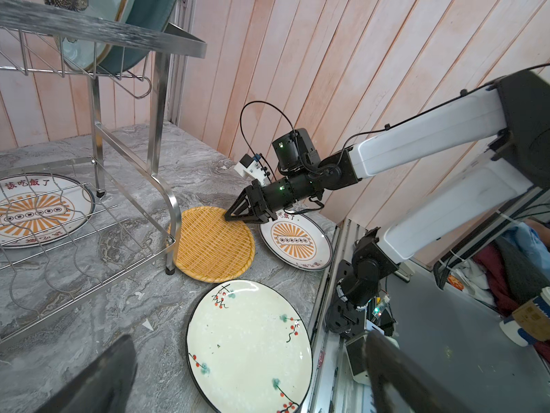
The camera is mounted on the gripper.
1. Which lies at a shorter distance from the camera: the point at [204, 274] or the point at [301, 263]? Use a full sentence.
In the comparison between the point at [204, 274] and the point at [301, 263], the closer to the camera is the point at [204, 274].
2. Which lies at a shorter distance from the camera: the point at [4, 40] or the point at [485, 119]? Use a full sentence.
In the comparison between the point at [4, 40] and the point at [485, 119], the closer to the camera is the point at [485, 119].
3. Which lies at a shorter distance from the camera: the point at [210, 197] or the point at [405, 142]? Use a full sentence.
In the comparison between the point at [210, 197] and the point at [405, 142], the closer to the camera is the point at [405, 142].
